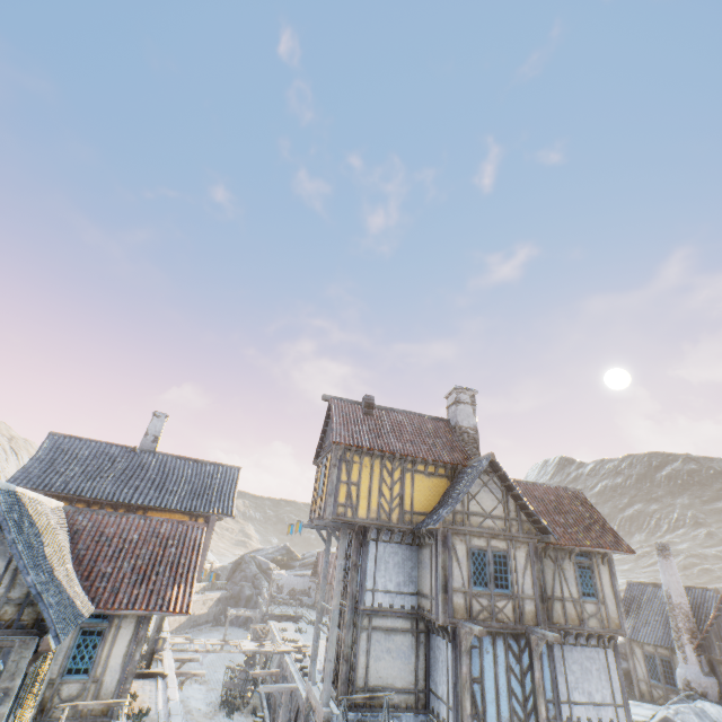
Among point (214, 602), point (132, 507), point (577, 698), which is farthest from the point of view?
point (214, 602)

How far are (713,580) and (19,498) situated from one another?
89.4 metres

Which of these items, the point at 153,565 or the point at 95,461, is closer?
the point at 153,565

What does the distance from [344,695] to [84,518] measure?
1197 cm

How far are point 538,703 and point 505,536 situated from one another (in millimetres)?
4896

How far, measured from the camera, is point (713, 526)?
79.4m

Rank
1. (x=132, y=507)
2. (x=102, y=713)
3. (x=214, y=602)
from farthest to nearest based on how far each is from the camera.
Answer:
(x=214, y=602), (x=132, y=507), (x=102, y=713)

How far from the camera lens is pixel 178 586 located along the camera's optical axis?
13734 mm

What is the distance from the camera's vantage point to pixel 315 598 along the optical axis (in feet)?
141

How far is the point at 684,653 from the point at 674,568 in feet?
12.8

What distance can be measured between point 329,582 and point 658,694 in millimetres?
28313

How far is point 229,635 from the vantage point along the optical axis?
133ft

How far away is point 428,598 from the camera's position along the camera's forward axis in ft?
45.0

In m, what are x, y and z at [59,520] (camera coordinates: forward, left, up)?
(12.99, 10.86, -5.74)

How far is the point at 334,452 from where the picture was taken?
15.7m

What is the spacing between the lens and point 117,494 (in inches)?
706

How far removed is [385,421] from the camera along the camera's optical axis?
60.5 ft

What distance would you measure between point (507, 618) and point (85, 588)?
48.5ft

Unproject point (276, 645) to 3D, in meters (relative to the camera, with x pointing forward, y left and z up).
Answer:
(23.08, 5.37, -18.21)

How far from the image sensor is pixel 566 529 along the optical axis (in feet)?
53.4

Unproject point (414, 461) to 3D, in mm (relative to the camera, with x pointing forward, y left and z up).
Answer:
(16625, -2468, -4650)

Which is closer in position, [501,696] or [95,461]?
[501,696]

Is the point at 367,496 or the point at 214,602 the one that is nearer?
the point at 367,496
